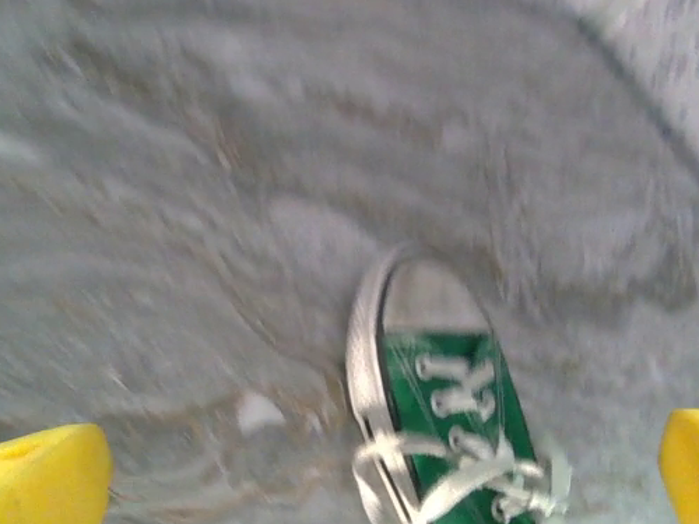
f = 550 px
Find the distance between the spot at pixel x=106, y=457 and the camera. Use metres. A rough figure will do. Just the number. 0.10
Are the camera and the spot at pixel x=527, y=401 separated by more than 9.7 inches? Yes.
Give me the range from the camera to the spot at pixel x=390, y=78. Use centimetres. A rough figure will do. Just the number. 45
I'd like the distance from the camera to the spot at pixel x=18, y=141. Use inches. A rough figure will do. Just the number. 11
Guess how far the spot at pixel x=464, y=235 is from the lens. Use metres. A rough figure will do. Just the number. 0.38
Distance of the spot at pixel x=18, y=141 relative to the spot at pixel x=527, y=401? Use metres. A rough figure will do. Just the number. 0.31
